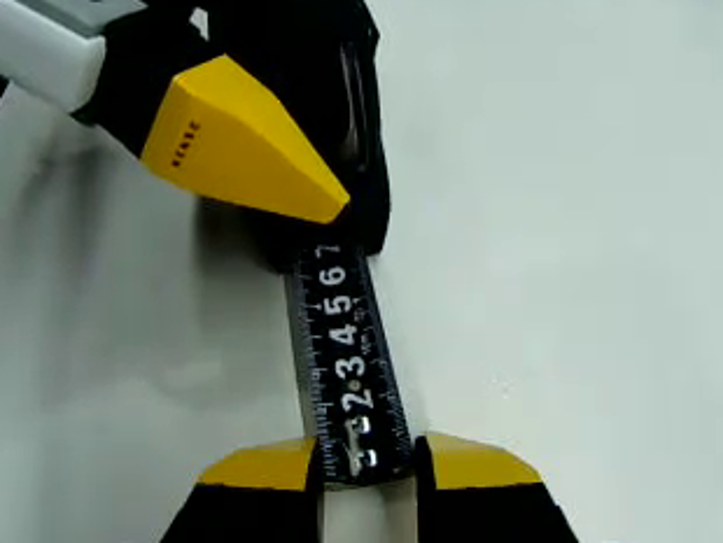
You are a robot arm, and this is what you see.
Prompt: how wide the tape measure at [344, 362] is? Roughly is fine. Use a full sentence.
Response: The physical width of the tape measure at [344, 362] comes out to 2 centimeters.

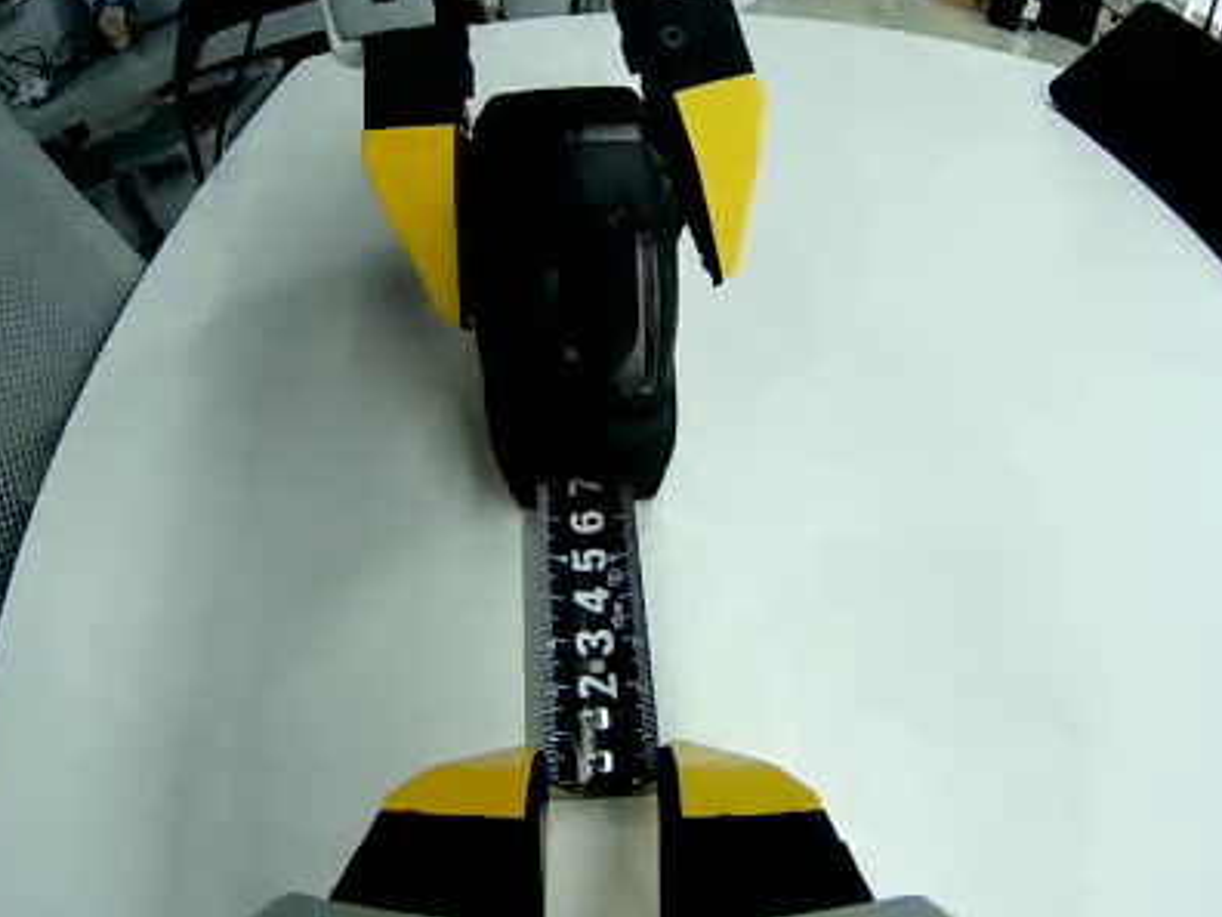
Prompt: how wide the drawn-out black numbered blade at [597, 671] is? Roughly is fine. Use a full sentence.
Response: The physical width of the drawn-out black numbered blade at [597, 671] comes out to 2 centimeters.

